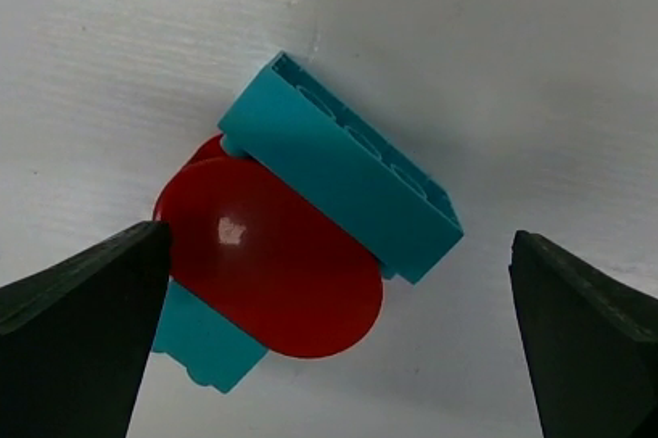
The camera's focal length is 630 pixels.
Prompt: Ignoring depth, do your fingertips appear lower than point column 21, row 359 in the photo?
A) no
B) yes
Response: A)

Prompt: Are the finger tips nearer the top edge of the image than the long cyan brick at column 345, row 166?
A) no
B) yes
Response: A)

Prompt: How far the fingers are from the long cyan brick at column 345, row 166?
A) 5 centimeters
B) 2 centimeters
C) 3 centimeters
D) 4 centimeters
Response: B)

